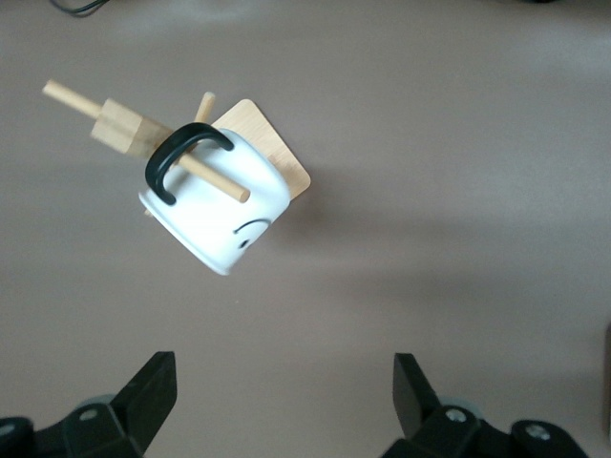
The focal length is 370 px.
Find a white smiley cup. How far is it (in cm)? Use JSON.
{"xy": [217, 226], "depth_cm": 27.2}
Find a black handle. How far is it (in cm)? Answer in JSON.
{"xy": [189, 134], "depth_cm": 23.7}
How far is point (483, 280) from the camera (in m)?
0.56
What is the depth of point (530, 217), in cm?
54.8
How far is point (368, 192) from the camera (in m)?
0.56
